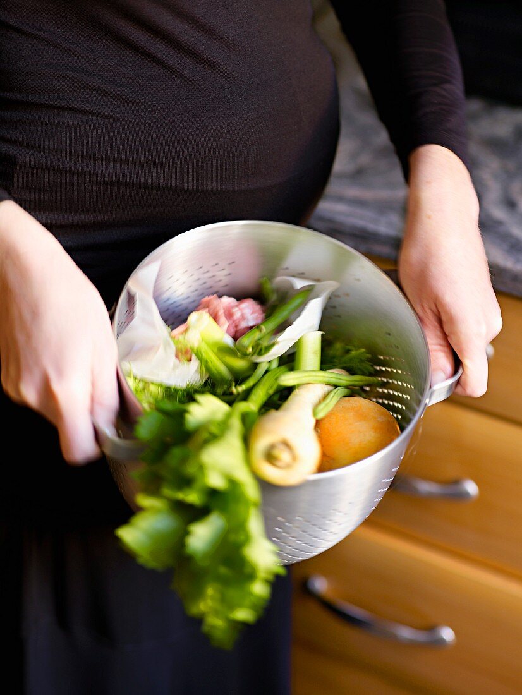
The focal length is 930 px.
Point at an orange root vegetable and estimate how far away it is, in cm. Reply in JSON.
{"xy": [354, 431], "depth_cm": 70.1}
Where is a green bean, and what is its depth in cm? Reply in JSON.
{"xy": [325, 379], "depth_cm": 75.0}
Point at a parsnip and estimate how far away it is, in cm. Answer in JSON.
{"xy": [289, 438], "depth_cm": 63.1}
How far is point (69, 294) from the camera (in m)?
0.703
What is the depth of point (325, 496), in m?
0.649
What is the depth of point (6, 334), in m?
0.729
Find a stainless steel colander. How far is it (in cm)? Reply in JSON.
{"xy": [342, 318], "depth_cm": 83.7}
